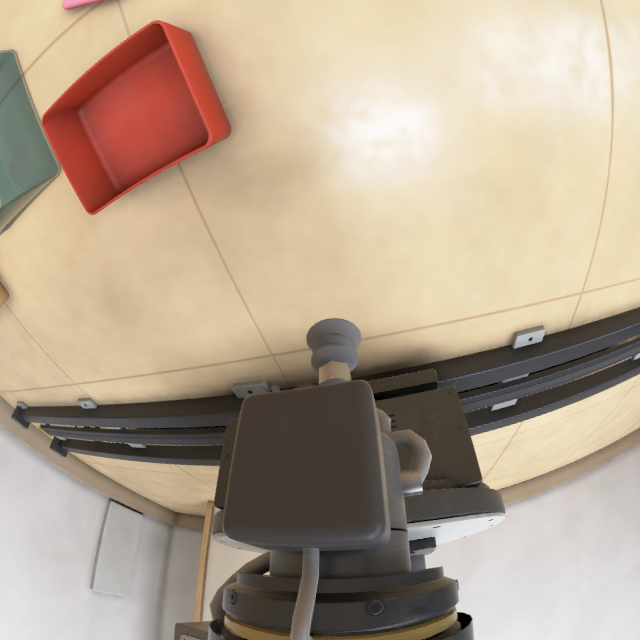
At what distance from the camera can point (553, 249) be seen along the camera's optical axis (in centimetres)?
30.2

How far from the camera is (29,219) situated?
10.16 inches

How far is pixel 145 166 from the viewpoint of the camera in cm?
24.0

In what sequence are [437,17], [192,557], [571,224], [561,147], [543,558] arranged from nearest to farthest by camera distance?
[437,17]
[561,147]
[571,224]
[543,558]
[192,557]

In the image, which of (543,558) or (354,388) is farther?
(543,558)

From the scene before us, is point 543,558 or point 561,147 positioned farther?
point 543,558

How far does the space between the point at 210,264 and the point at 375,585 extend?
336 millimetres

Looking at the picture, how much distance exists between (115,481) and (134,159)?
152.0cm

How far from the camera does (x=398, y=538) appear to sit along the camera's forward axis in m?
0.061

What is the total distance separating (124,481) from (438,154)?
159.8 centimetres

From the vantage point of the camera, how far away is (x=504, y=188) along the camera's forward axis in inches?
10.16

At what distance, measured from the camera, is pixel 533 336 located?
39.1 cm

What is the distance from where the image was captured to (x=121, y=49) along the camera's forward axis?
126 millimetres

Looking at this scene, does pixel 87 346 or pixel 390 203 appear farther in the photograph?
pixel 87 346

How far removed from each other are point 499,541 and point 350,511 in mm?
1593

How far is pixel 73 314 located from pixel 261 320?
1.071ft

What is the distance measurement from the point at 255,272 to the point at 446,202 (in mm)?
223

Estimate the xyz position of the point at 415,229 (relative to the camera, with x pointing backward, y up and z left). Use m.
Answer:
(-0.298, 0.096, -0.101)

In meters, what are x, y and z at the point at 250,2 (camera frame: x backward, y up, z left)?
(-0.145, 0.267, 0.059)

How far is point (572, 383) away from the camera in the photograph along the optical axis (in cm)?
50.4

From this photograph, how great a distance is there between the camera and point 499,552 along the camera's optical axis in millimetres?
914

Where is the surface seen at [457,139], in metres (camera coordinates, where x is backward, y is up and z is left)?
(-0.230, 0.173, -0.131)

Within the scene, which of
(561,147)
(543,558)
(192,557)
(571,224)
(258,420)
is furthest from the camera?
(192,557)
